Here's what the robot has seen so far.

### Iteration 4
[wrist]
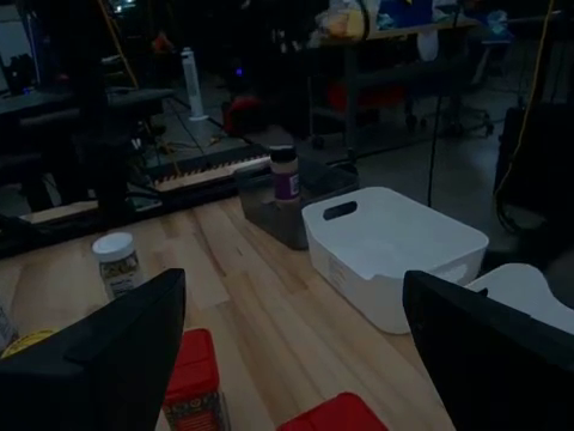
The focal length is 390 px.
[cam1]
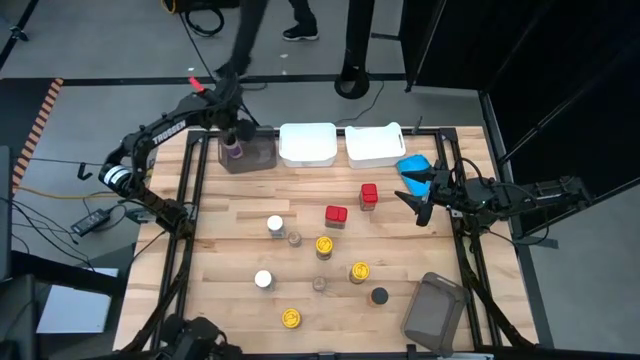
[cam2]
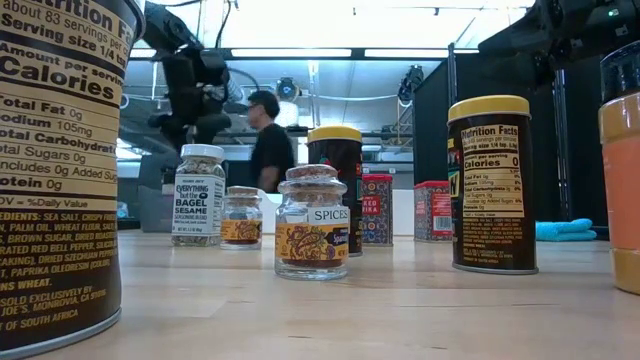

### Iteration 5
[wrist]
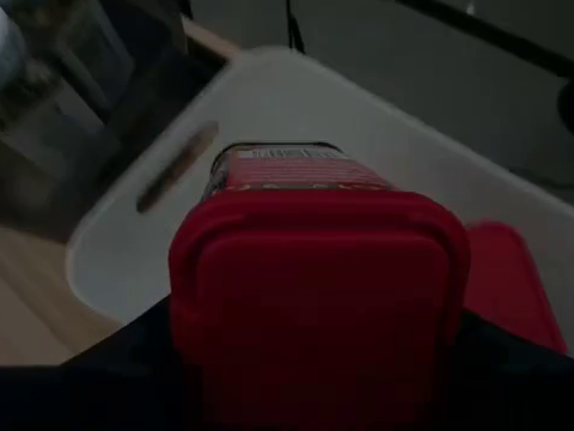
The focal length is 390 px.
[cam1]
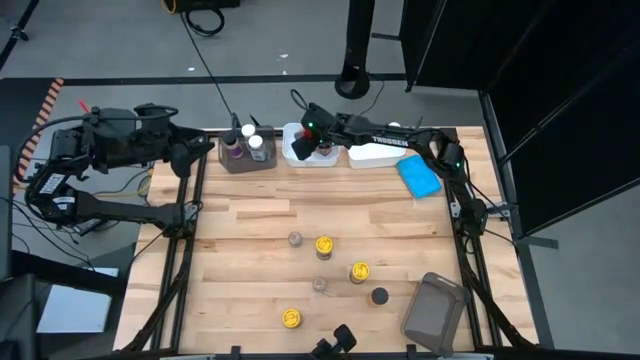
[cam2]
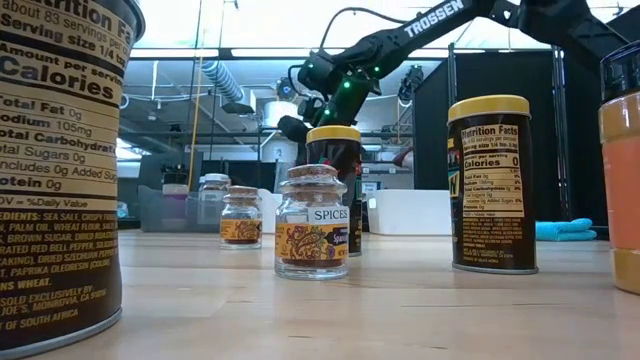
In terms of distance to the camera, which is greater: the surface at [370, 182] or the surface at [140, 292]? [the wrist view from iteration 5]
The farther one is the surface at [140, 292].

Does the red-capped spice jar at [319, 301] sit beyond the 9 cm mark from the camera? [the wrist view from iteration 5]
no

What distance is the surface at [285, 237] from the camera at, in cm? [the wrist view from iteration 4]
Close to 59.1 cm.

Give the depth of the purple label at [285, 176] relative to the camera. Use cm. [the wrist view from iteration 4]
Approximately 67.4 cm.

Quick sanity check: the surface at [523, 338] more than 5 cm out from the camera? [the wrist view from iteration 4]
yes

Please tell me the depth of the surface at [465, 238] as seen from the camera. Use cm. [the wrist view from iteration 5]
It's 6.4 cm away.

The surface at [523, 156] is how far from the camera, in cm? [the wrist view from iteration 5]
111.9 cm.

